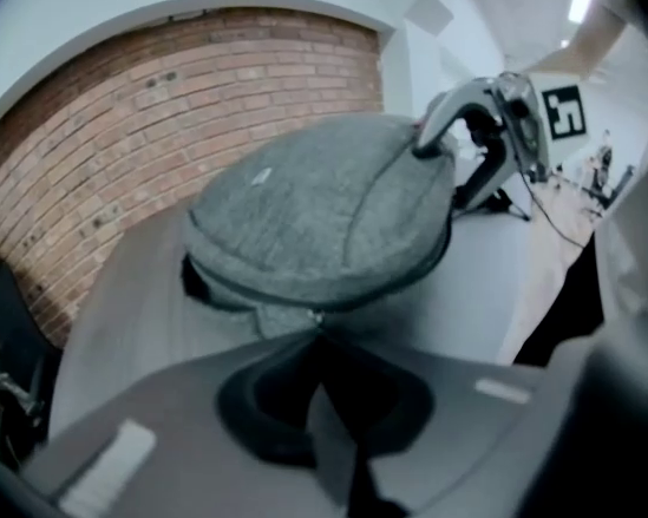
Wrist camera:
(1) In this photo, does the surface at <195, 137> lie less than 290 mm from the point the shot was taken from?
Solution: No.
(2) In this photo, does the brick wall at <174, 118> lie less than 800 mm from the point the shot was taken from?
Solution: Yes.
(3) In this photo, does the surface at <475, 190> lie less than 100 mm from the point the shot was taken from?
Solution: No.
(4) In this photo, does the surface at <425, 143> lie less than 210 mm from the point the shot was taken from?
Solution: Yes.
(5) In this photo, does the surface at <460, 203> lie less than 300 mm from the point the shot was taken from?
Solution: Yes.
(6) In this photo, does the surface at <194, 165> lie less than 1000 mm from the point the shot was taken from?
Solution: Yes.
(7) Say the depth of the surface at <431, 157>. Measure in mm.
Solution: 155 mm.
